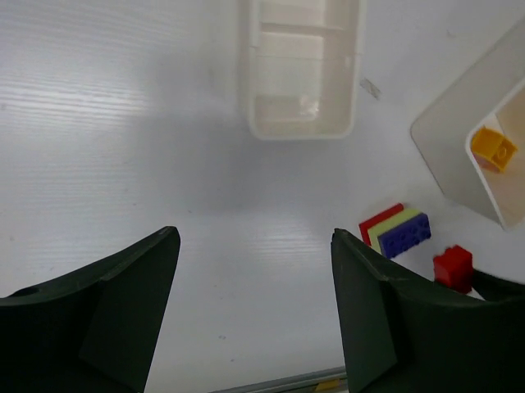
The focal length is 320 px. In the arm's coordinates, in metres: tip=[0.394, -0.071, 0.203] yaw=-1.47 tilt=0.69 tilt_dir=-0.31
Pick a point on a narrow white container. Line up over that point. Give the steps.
Narrow white container: pixel (301, 44)
Where the gripper would land: (199, 169)
Gap right in the picture: about 0.102 m
Gap up in the picture: about 0.121 m
Picture right, in the arm's axes = (cos(yaw), sin(yaw)) = (cos(-1.47), sin(-1.47)) = (0.101, -0.995)
Picture up, in the arm's axes = (-sin(yaw), cos(yaw)) = (0.995, 0.101)
Move = gap right * picture right + gap up * picture up = 0.102 * (0.101, -0.995) + 0.121 * (0.995, 0.101) = (0.131, -0.089) m
New position = tip + move = (0.394, -0.071) + (0.131, -0.089) = (0.525, -0.160) m
Length of the move = sqrt(0.131^2 + (-0.089)^2) = 0.158 m
Lined up to begin with (within 0.02 m)? 0.158 >= 0.02, so no
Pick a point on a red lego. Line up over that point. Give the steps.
Red lego: pixel (453, 266)
Where the gripper would land: (199, 169)
Gap right in the picture: about 0.240 m
Gap up in the picture: about -0.094 m
Picture right, in the arm's axes = (cos(yaw), sin(yaw)) = (cos(-1.47), sin(-1.47)) = (0.101, -0.995)
Picture up, in the arm's axes = (-sin(yaw), cos(yaw)) = (0.995, 0.101)
Move = gap right * picture right + gap up * picture up = 0.240 * (0.101, -0.995) + (-0.094) * (0.995, 0.101) = (-0.069, -0.248) m
New position = tip + move = (0.394, -0.071) + (-0.069, -0.248) = (0.325, -0.319) m
Length of the move = sqrt((-0.069)^2 + (-0.248)^2) = 0.257 m
Lined up to begin with (within 0.02 m)? 0.257 >= 0.02, so no
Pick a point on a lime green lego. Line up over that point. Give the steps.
Lime green lego: pixel (407, 214)
Where the gripper would land: (199, 169)
Gap right in the picture: about 0.236 m
Gap up in the picture: about -0.059 m
Picture right, in the arm's axes = (cos(yaw), sin(yaw)) = (cos(-1.47), sin(-1.47)) = (0.101, -0.995)
Picture up, in the arm's axes = (-sin(yaw), cos(yaw)) = (0.995, 0.101)
Move = gap right * picture right + gap up * picture up = 0.236 * (0.101, -0.995) + (-0.059) * (0.995, 0.101) = (-0.035, -0.241) m
New position = tip + move = (0.394, -0.071) + (-0.035, -0.241) = (0.359, -0.312) m
Length of the move = sqrt((-0.035)^2 + (-0.241)^2) = 0.244 m
Lined up to begin with (within 0.02 m)? 0.244 >= 0.02, so no
